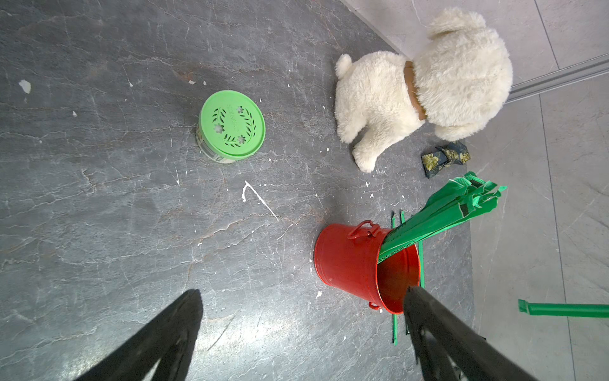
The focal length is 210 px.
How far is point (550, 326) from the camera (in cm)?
58.3
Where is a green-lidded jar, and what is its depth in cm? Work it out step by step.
Position in the image: (232, 127)
Edge pixels: (198, 122), (265, 133)
Apparent size = √((265 - 198)² + (133 - 122)²) = 68 px
Actual size ≈ 6.9 cm
Distance from the camera = focal length · actual size / apparent size = 210 · 6.9 / 68 = 21.3 cm
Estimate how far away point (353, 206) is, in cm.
38.4
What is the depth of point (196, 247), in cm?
23.6
